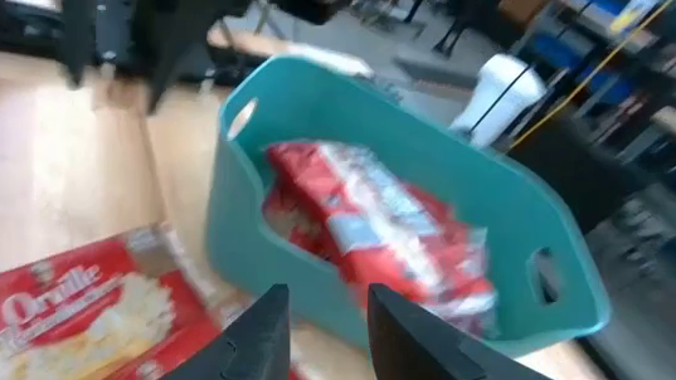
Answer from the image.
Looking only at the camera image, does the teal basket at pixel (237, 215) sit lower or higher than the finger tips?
Higher.
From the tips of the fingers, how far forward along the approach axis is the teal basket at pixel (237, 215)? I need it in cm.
14.0 cm.
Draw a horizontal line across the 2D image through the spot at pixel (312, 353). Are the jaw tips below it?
No.
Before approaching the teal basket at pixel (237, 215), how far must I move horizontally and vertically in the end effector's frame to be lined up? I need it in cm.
4.6 cm to the left; 2.5 cm down.
